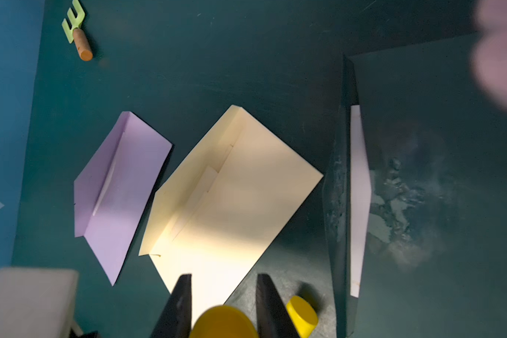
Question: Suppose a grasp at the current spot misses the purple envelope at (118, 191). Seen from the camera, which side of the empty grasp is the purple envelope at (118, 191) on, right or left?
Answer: left

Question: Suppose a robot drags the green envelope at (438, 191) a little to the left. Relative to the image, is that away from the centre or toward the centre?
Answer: toward the centre

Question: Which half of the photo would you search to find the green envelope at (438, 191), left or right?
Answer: right

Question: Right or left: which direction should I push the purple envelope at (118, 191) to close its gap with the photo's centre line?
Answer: right

